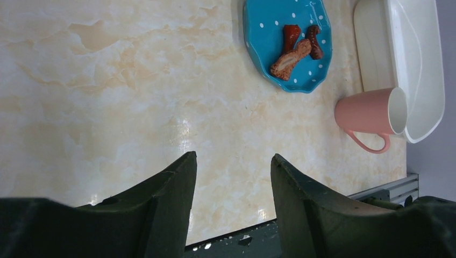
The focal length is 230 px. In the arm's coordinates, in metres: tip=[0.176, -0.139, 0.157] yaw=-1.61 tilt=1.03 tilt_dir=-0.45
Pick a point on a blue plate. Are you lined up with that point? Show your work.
Blue plate: at (268, 13)
Spot straight below the gripper: (161, 149)
Error right in the picture ≈ 0.157 m
Error up in the picture ≈ 0.204 m
Picture right, in the arm's axes = (cos(yaw), sin(yaw)) = (cos(-1.61), sin(-1.61)) = (-0.039, -0.999)
Picture up, in the arm's axes = (-sin(yaw), cos(yaw)) = (0.999, -0.039)
Move = error right × picture right + error up × picture up = 0.157 × (-0.039, -0.999) + 0.204 × (0.999, -0.039) = (0.198, -0.165) m
Target = tip + move = (0.176, -0.139) + (0.198, -0.165) = (0.374, -0.304) m
Distance to move = √(0.198² + (-0.165)²) = 0.258 m
Lined up (within 0.02 m)? 0.258 ≥ 0.02, so no
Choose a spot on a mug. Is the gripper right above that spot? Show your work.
Mug: at (371, 112)
Spot straight below the gripper: (161, 149)
Error right in the picture ≈ 0.334 m
Error up in the picture ≈ 0.057 m
Picture right, in the arm's axes = (cos(yaw), sin(yaw)) = (cos(-1.61), sin(-1.61)) = (-0.039, -0.999)
Picture up, in the arm's axes = (-sin(yaw), cos(yaw)) = (0.999, -0.039)
Move = error right × picture right + error up × picture up = 0.334 × (-0.039, -0.999) + 0.057 × (0.999, -0.039) = (0.044, -0.336) m
Target = tip + move = (0.176, -0.139) + (0.044, -0.336) = (0.220, -0.475) m
Distance to move = √(0.044² + (-0.336)²) = 0.339 m
Lined up (within 0.02 m)? 0.339 ≥ 0.02, so no
